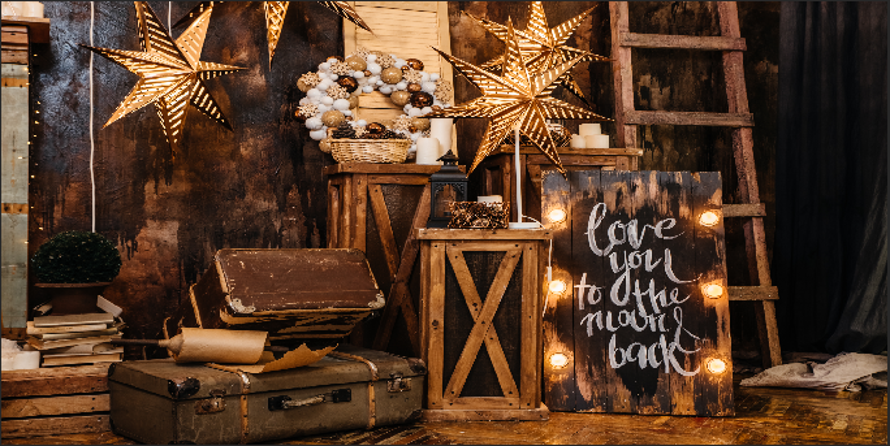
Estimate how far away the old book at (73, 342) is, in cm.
324.9
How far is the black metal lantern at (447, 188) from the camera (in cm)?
359.4
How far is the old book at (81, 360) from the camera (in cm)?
325.8
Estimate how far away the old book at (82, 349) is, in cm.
326.6
